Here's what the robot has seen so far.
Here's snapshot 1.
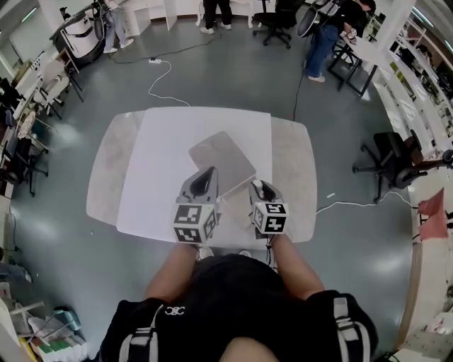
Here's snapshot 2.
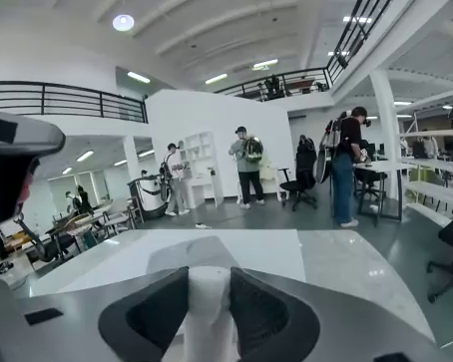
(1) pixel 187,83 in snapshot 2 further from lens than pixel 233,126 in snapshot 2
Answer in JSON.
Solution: {"answer": true}
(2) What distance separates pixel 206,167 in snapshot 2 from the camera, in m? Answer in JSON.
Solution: {"answer_m": 4.34}
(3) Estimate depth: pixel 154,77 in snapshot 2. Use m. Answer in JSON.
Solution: {"answer_m": 5.31}
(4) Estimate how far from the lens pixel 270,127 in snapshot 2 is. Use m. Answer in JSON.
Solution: {"answer_m": 3.75}
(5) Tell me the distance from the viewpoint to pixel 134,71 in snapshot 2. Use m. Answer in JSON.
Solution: {"answer_m": 4.41}
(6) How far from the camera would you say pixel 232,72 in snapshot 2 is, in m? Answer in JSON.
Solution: {"answer_m": 7.56}
